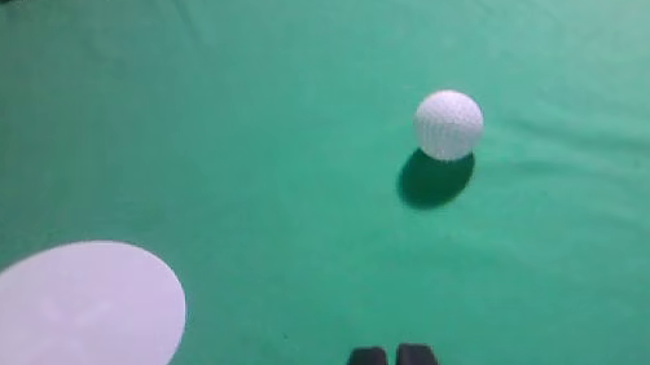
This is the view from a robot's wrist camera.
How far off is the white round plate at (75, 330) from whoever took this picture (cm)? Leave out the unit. 32.6
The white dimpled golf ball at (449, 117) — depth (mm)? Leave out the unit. 344
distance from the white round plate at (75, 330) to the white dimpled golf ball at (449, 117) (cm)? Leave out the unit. 22.3
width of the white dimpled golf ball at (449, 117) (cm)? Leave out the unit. 3.6
